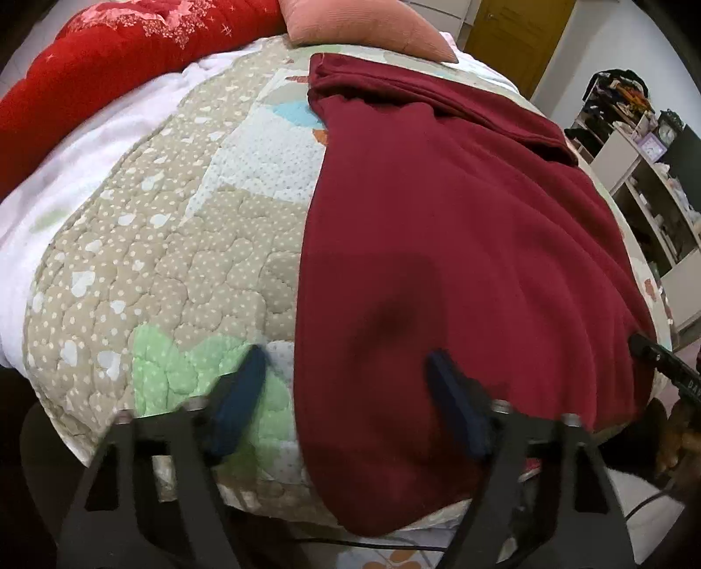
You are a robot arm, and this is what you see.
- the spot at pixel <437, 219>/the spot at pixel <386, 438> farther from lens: the spot at pixel <437, 219>
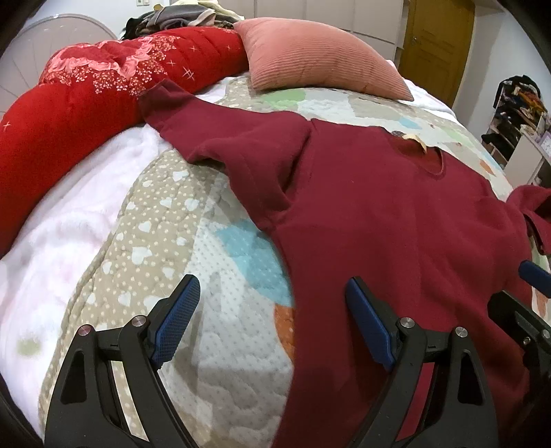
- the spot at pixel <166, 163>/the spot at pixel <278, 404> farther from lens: the spot at pixel <166, 163>
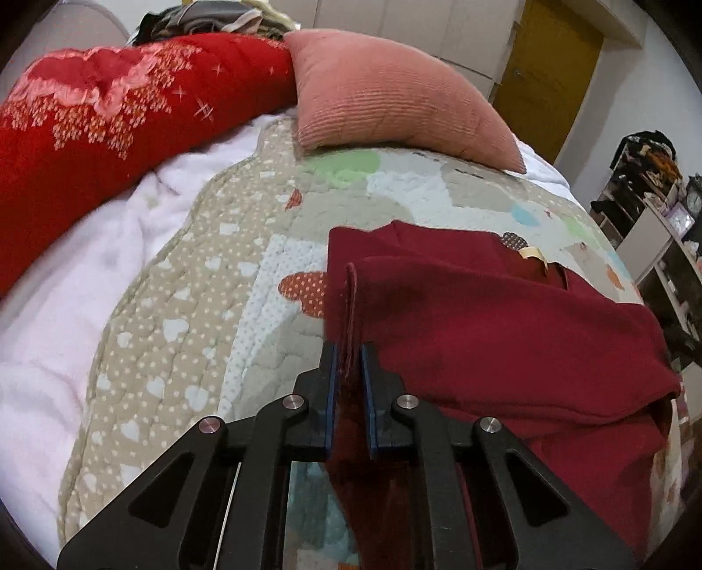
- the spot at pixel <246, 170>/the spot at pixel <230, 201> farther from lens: the spot at pixel <246, 170>
